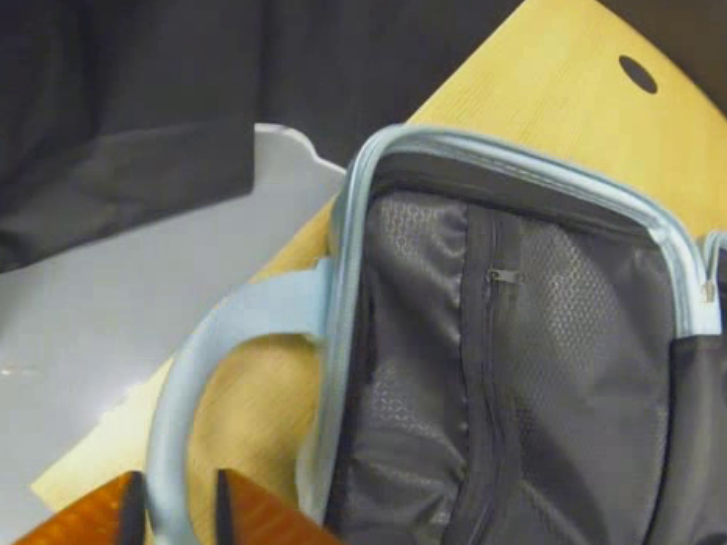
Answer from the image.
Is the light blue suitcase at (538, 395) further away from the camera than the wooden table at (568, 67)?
no

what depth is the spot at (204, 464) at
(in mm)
182mm

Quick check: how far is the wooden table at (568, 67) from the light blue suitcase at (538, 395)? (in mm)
295mm

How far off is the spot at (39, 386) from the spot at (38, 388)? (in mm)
6mm

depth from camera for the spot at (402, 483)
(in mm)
207mm

